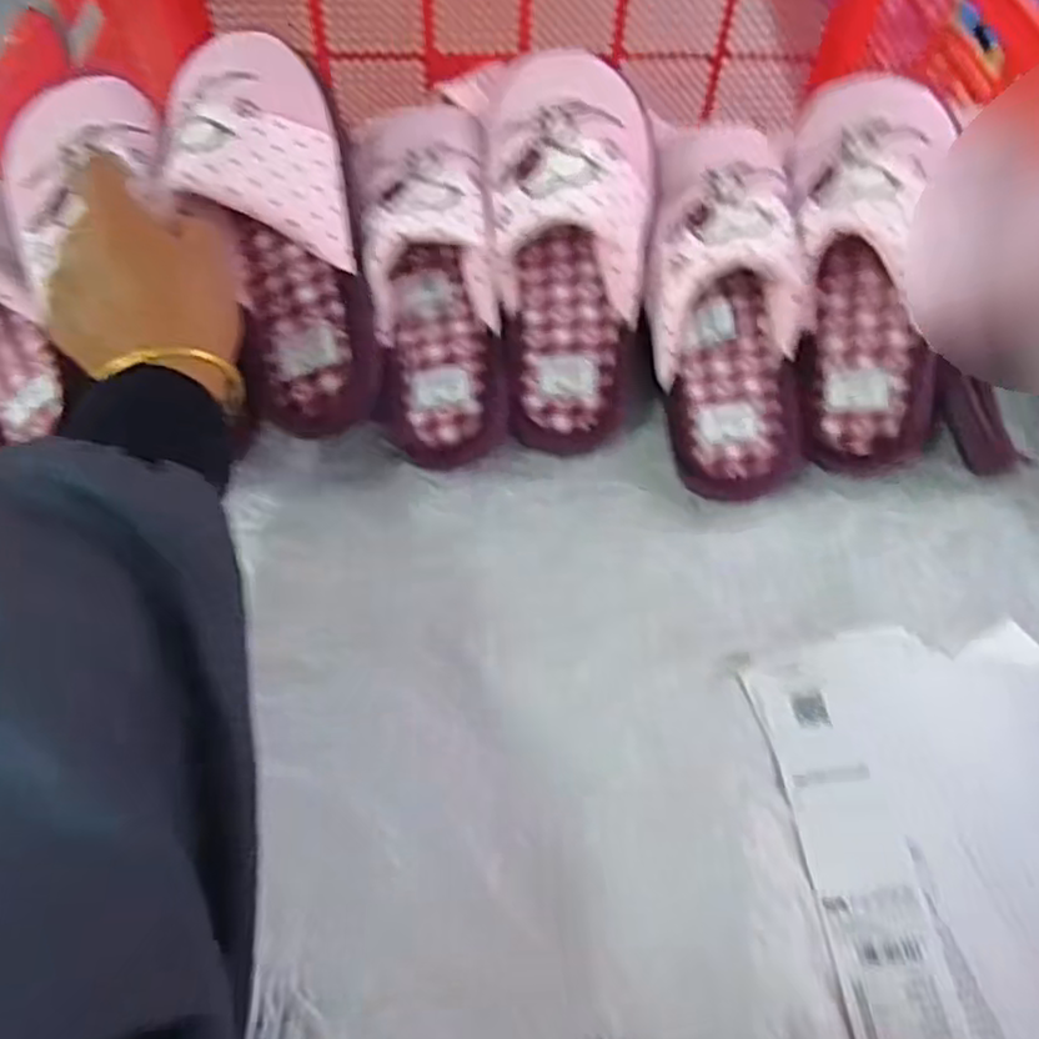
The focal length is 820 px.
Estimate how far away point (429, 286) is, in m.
0.459
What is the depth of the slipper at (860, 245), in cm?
48.3
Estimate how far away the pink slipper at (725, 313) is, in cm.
48.6
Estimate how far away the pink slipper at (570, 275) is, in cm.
48.1
